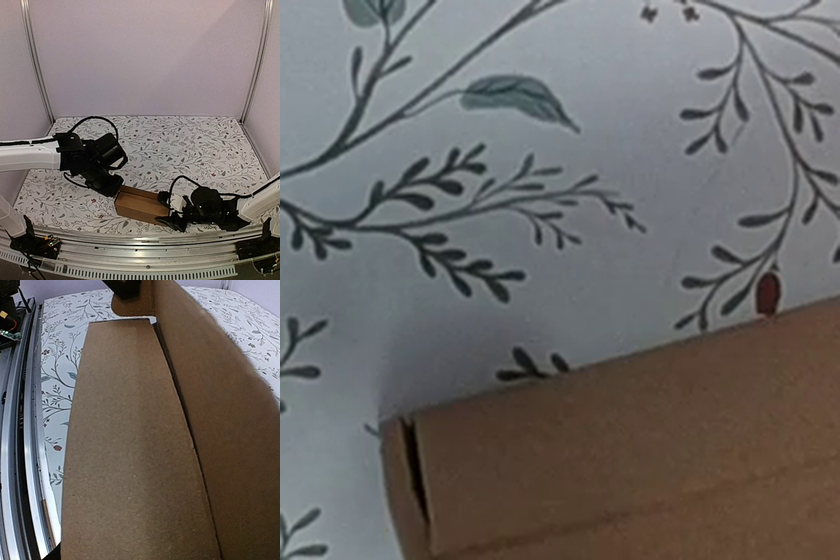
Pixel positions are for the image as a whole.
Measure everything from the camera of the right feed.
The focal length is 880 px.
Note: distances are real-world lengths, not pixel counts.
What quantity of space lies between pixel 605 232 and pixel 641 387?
4.6 centimetres

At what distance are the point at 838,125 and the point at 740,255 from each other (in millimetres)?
44

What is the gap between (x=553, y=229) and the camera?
0.657 ft

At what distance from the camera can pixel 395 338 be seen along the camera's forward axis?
193mm

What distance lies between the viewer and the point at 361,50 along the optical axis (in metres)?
0.189

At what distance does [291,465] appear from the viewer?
189mm

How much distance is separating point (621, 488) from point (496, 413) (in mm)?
60

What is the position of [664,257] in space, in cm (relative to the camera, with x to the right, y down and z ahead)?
(2.5, -0.5, 20.6)

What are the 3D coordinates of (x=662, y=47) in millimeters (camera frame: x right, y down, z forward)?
(25, -55, 205)

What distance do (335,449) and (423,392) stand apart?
24 millimetres

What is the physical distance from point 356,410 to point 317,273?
3.2cm

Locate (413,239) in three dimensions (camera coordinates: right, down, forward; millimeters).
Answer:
(-32, -9, 193)

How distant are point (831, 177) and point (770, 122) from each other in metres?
0.021

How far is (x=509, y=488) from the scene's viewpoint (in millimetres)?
127

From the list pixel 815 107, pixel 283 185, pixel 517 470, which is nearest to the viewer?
pixel 517 470

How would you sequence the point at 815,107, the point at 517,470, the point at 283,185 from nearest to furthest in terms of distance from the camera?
1. the point at 517,470
2. the point at 283,185
3. the point at 815,107

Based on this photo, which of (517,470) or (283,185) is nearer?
(517,470)

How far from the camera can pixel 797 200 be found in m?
0.214

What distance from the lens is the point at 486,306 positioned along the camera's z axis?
19.7 centimetres

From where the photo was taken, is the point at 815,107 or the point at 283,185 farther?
the point at 815,107

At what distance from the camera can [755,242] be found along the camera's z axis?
211 millimetres

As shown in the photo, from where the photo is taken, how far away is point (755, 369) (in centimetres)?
16.6
